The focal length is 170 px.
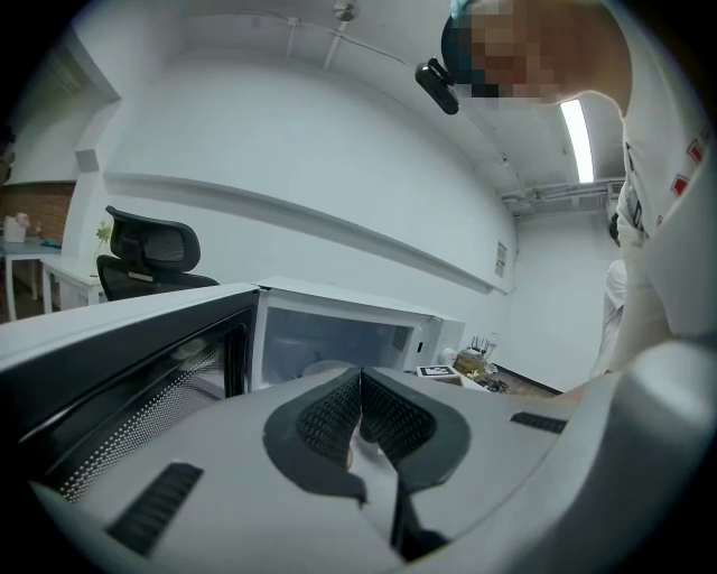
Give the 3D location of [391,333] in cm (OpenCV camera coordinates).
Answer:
(8.2, 11.6, 40.6)

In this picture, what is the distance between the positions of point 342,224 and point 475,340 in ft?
8.82

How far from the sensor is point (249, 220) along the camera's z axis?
1082 millimetres

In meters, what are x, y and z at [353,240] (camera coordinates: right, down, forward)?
(-0.043, -0.398, 1.425)

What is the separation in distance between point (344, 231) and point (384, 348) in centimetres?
116.5

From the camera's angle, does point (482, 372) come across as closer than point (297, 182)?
No

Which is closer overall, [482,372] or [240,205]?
[240,205]

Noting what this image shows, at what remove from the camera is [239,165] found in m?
0.87

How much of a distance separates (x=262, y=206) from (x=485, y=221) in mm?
2729

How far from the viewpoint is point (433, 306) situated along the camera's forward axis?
1.90 m

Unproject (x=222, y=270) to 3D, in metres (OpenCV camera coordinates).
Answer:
(-0.999, -0.118, 1.048)

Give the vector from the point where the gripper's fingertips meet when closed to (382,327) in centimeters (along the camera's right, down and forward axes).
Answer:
(5.7, 5.8, 33.7)

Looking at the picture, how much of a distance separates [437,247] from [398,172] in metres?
0.84

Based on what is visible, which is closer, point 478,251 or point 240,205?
point 240,205

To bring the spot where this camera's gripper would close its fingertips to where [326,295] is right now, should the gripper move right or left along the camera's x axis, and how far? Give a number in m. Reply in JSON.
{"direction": "left", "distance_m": 0.063}

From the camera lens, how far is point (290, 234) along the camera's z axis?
1219 mm

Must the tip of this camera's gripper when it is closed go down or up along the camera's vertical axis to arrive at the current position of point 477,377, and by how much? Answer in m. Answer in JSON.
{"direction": "down", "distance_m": 1.242}

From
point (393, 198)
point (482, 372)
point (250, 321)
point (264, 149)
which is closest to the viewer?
point (250, 321)

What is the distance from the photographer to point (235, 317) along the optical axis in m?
0.15

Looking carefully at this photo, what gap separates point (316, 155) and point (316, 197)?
35.7 centimetres

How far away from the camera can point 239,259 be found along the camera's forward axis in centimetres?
109.0

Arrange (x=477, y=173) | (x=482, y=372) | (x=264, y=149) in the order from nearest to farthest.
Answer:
(x=264, y=149), (x=477, y=173), (x=482, y=372)

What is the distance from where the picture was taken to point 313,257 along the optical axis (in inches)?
51.55

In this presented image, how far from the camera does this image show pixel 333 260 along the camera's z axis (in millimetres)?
1378

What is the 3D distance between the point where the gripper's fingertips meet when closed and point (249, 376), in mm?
219

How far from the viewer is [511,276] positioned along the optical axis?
256.2cm

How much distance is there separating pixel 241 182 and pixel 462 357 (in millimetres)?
3157
